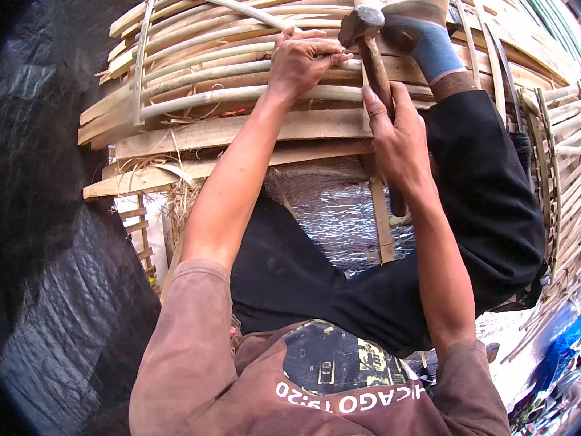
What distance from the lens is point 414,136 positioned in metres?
0.196

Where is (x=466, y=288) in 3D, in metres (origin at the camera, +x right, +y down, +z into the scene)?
(0.221, 0.091, 0.207)

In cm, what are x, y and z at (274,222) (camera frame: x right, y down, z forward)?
(-3.6, 0.9, 49.4)

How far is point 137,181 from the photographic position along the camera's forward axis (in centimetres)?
42.6

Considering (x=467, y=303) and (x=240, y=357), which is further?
(x=240, y=357)

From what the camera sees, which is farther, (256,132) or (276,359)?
(276,359)

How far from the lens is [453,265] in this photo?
209 mm

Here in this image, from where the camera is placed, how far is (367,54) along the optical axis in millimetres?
188

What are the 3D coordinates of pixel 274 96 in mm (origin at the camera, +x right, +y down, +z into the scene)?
(-24, -162, 266)

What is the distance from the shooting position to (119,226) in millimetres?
566

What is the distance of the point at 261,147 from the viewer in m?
0.264

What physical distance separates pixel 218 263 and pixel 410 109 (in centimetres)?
26.7

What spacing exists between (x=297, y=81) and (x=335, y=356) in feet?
1.281

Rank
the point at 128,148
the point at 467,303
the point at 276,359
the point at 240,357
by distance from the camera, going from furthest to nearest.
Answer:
the point at 128,148
the point at 240,357
the point at 276,359
the point at 467,303

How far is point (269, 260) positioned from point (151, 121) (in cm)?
39.7

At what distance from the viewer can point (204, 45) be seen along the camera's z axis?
31.0 centimetres

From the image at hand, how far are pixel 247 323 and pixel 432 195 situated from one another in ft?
1.290

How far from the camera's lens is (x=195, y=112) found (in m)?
0.377

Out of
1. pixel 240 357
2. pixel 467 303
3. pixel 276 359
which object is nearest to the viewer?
pixel 467 303

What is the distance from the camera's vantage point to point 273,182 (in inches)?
18.80

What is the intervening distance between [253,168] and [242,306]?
289 mm

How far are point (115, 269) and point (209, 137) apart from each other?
1.492 feet
